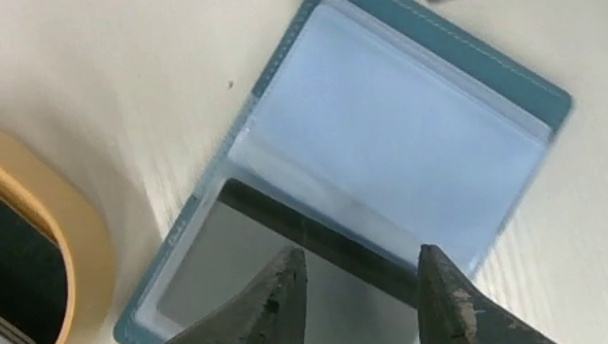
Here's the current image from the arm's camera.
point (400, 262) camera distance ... 20.9 cm
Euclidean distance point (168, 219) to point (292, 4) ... 9.0 cm
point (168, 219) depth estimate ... 22.3 cm
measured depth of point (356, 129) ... 21.1 cm
